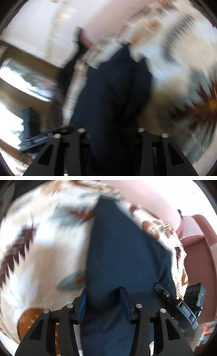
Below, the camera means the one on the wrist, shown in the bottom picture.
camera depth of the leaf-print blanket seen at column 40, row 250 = 12.2 cm
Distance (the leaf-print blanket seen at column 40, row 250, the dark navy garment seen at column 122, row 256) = 15.7 cm
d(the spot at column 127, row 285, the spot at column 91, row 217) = 18.9 cm
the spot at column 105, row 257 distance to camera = 13.7 cm
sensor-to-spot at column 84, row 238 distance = 16.7 cm
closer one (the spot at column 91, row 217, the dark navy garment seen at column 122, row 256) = the dark navy garment seen at column 122, row 256
